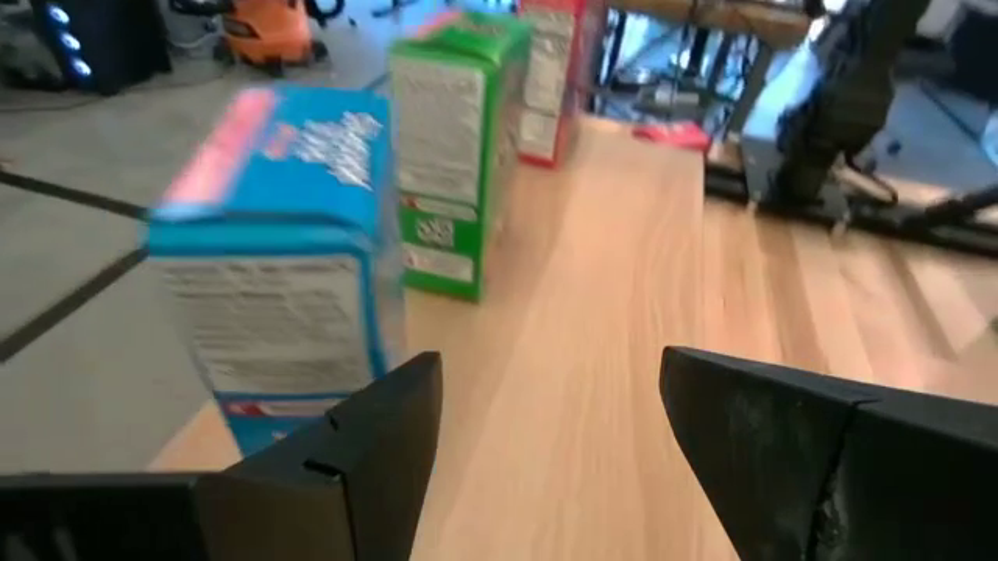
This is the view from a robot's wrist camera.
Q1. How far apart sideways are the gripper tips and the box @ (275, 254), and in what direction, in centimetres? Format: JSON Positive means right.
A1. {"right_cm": -5.1}

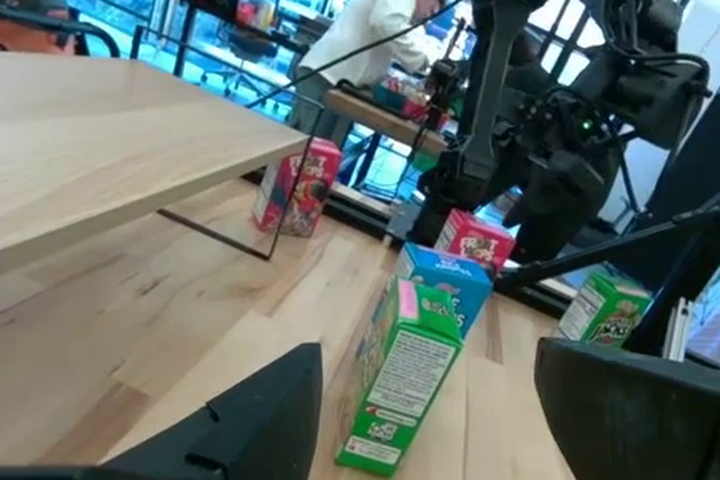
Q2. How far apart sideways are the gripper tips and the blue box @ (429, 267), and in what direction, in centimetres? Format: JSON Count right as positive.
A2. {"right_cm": 2.8}

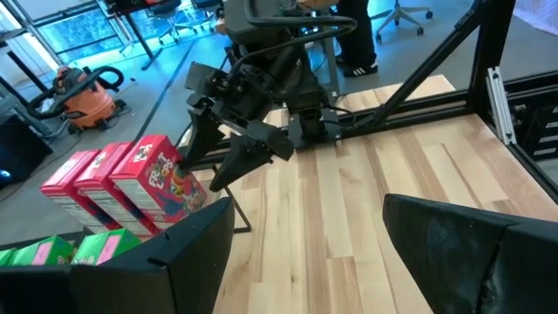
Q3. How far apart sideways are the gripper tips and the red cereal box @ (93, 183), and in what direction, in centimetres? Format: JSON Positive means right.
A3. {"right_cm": -22.7}

